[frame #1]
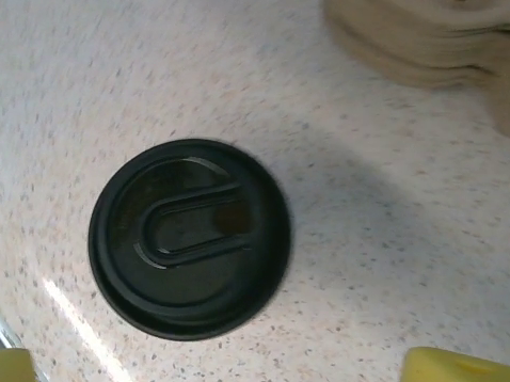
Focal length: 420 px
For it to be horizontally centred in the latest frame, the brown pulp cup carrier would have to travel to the left.
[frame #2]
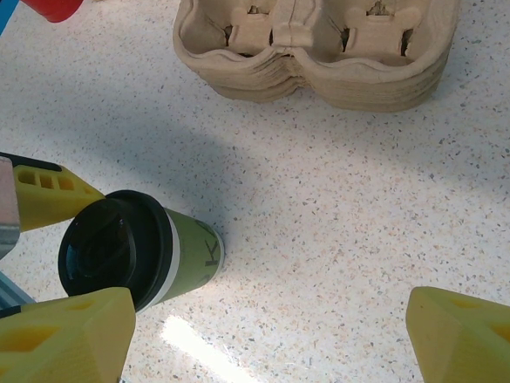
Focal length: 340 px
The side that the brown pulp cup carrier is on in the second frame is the right.
